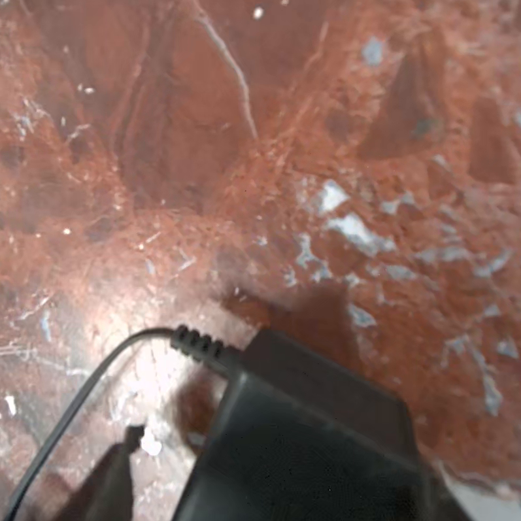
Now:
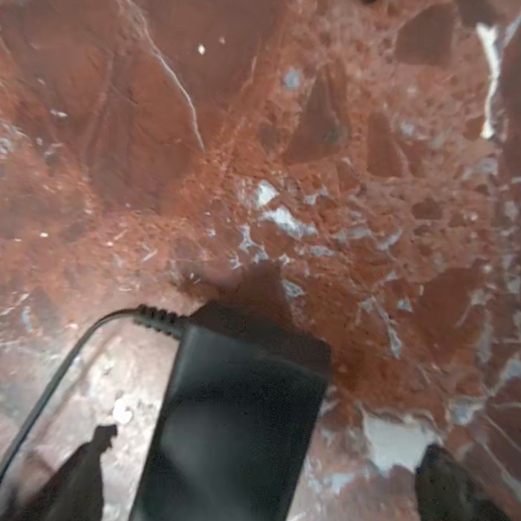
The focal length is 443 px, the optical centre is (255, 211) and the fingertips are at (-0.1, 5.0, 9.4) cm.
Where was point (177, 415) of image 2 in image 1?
[213, 473]
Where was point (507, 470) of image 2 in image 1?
out of view
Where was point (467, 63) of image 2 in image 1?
out of view
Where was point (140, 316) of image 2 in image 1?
[178, 341]
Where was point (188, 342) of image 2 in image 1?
[234, 389]
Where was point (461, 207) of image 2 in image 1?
out of view
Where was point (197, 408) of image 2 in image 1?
[236, 472]
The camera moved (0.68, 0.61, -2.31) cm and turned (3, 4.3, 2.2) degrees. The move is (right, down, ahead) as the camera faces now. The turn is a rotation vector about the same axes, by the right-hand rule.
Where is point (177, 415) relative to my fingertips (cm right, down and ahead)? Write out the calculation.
Match in image 1: (213, 473)
Lens distortion: small
Without the rotation = (213, 473) rotated by (-3, -4.3, -2.2) degrees = (188, 510)
Parallax in y = 510 - 415 = 95 px
Pixels from centre = 510 - 211 = 299 px
Depth = (focal length * move down - pixels from centre * move ahead) / parallax = (443 * 0.61 - 299 * (-2.31)) / 95 = (270.23 - (-690.69)) / 95 = 960.92 / 95 = 10.1 cm
Right of the camera: about -1.8 cm
Down from the camera: about 4.4 cm
From the fingertips = (right, down, depth) - fingertips = (-1.8, 4.4, 10.1) - (-0.1, 5.0, 9.4) = (-1.7, -0.6, 0.7) cm
Between the fingers? maybe
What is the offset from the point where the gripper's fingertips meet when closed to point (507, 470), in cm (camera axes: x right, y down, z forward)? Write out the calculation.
Match in image 1: out of view, so can't triangulate
Estimated depth: about 11.1 cm
Right of the camera: about 6.3 cm
Down from the camera: about 6.1 cm
From the fingertips = (right, down, depth) - fingertips = (6.3, 6.1, 11.1) - (-0.1, 5.0, 9.4) = (6.4, 1.1, 1.7) cm
Between the fingers? no
